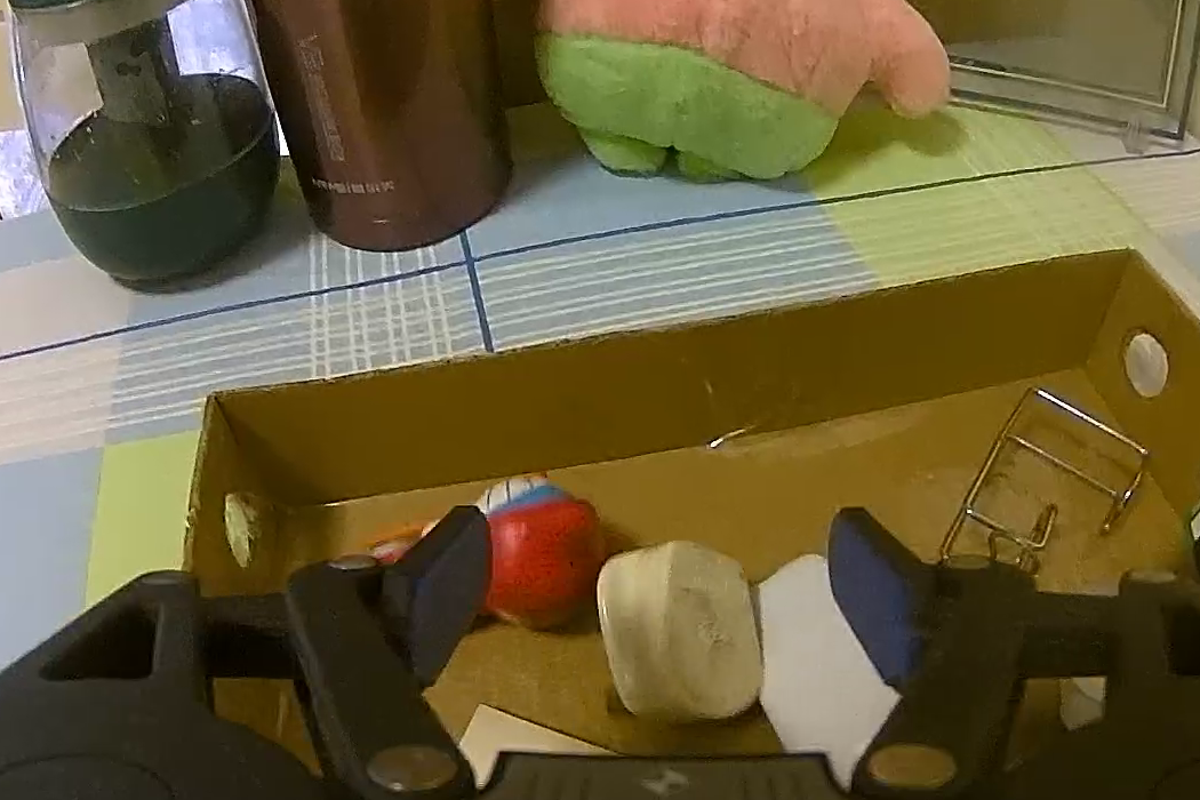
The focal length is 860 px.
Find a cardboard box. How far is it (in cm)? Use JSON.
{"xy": [688, 368], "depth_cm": 27.6}
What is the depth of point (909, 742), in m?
0.063
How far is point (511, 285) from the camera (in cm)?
37.1
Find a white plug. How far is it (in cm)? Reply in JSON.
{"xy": [680, 633], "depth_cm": 21.1}
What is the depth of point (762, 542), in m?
0.275
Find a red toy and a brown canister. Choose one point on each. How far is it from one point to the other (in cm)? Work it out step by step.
Red toy: at (545, 551), depth ≈ 22.7 cm
Brown canister: at (368, 37), depth ≈ 32.5 cm
Offset in the image plane ≈ 20.0 cm
Depth offset = 32.5 − 22.7 = 9.8 cm
Straight-line distance = √(offset in the image plane² + depth offset²) = √(20.0² + 9.8²) = 22.3 cm
